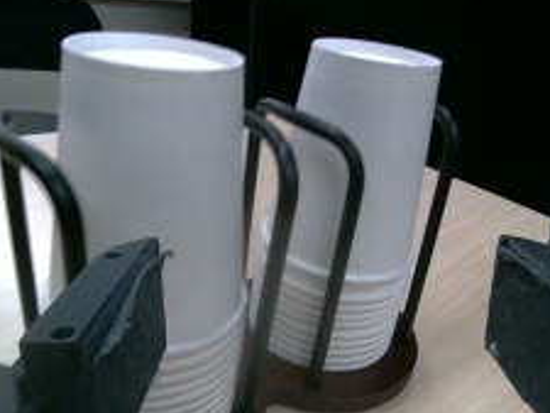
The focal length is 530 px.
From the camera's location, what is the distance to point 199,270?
17.1cm

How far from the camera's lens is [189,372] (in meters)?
0.182

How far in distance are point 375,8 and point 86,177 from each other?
133.5cm

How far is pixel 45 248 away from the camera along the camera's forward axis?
337 mm

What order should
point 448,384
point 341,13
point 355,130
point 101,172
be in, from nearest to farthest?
point 101,172, point 355,130, point 448,384, point 341,13

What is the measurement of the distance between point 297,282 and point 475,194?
36.3 centimetres

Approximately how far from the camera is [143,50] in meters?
0.169

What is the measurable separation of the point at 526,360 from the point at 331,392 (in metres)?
0.165

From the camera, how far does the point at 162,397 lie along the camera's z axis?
181mm

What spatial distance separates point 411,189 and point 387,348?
9.1cm

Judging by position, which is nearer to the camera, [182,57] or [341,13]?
[182,57]

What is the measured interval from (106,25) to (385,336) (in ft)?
5.268

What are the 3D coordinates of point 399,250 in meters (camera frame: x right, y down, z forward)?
(0.056, 0.020, 0.237)

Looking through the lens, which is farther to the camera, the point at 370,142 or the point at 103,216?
the point at 370,142

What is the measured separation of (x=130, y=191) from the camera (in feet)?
0.502

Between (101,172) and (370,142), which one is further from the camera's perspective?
(370,142)

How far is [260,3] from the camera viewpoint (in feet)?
5.114

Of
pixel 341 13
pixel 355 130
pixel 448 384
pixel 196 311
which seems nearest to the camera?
pixel 196 311

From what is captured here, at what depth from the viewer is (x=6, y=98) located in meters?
1.483

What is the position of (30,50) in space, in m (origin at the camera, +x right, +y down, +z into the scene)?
(-0.432, -0.275, 0.953)

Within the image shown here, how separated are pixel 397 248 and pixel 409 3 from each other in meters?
1.199

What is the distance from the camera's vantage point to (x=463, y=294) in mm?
357

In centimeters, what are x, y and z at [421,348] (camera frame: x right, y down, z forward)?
(8.3, 8.1, 29.6)
